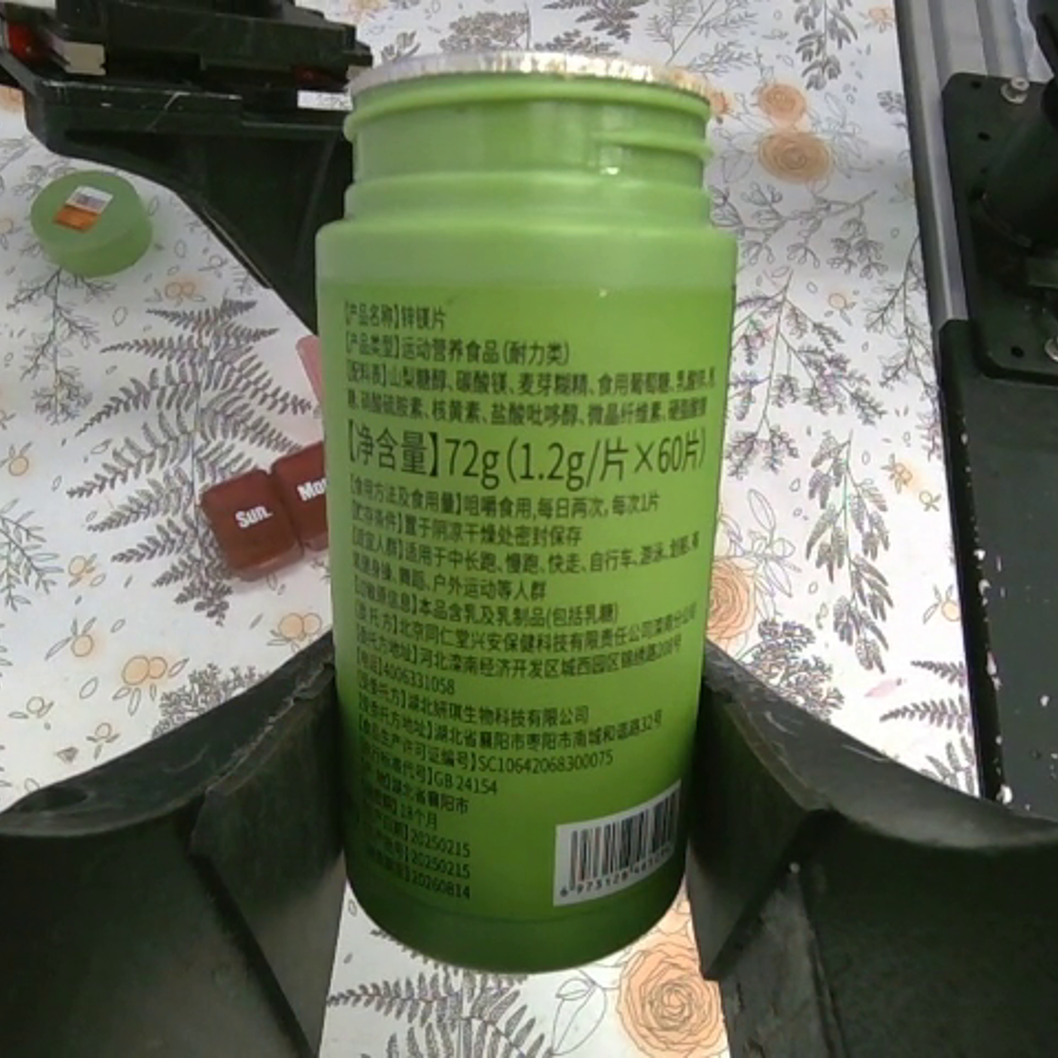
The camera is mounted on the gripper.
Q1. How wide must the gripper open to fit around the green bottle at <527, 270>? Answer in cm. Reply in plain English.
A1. It measures about 4.5 cm.

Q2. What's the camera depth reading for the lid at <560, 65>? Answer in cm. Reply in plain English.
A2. Depth: 8.1 cm.

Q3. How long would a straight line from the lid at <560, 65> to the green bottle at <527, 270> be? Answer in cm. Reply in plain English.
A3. approx 2.0 cm

